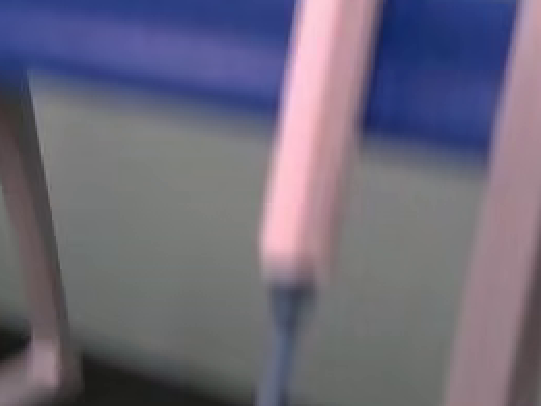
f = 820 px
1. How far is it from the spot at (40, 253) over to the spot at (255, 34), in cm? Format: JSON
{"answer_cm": 22.4}
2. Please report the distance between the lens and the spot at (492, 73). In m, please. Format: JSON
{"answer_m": 0.279}
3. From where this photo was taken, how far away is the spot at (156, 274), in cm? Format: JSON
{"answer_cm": 90.5}
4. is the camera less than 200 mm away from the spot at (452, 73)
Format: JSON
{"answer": false}
